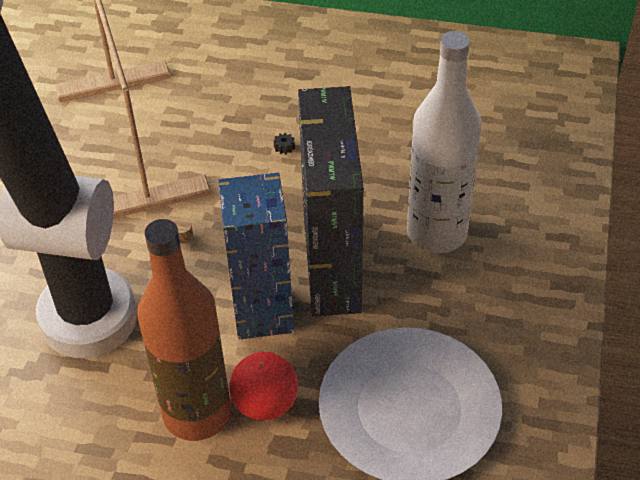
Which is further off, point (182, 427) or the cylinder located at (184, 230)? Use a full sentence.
Comparing the cylinder located at (184, 230) and point (182, 427), the more distant object is the cylinder located at (184, 230).
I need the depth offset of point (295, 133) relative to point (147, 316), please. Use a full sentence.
The distance from the camera to point (295, 133) exceeds that to point (147, 316) by 0.4 meters.
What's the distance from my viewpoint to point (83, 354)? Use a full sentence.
From the viewpoint of this photo, point (83, 354) is 1.2 meters away.
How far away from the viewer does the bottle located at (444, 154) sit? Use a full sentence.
In this image, the depth of the bottle located at (444, 154) is roughly 1.2 meters.
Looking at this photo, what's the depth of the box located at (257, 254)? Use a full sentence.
In this image, the depth of the box located at (257, 254) is roughly 1.2 meters.
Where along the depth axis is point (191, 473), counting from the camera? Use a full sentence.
From where the picture was taken, point (191, 473) is about 1.2 meters away.
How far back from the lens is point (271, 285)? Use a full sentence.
Point (271, 285) lies at roughly 1.2 meters from the camera.
